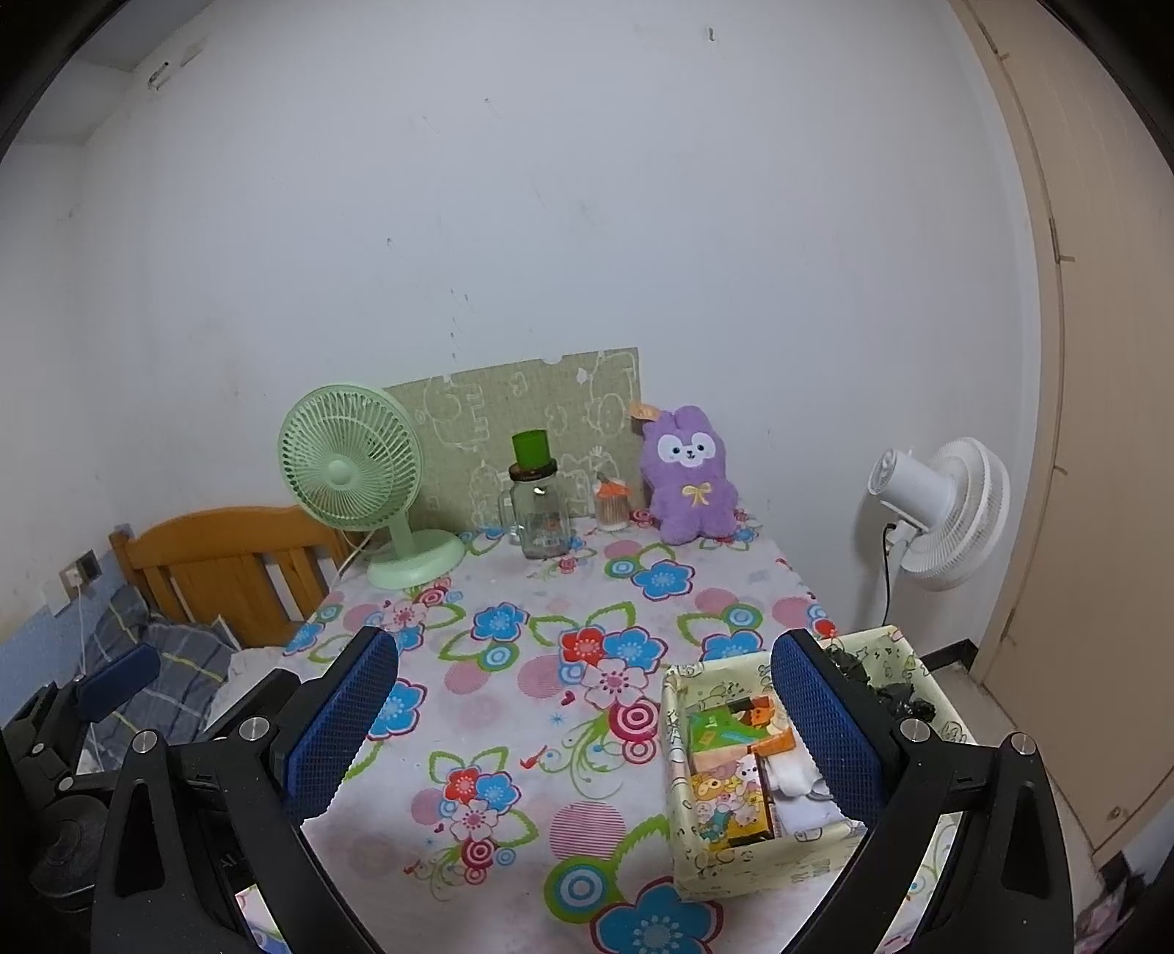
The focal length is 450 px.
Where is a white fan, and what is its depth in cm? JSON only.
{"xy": [952, 501], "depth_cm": 58.8}
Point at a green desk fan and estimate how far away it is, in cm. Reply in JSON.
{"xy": [352, 461], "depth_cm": 52.6}
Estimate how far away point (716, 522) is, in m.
0.649
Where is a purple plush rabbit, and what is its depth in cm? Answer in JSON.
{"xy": [682, 459], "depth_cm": 66.5}
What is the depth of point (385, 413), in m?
0.526
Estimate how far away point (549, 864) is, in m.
0.250
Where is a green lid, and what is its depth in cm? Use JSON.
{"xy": [532, 448], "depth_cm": 63.0}
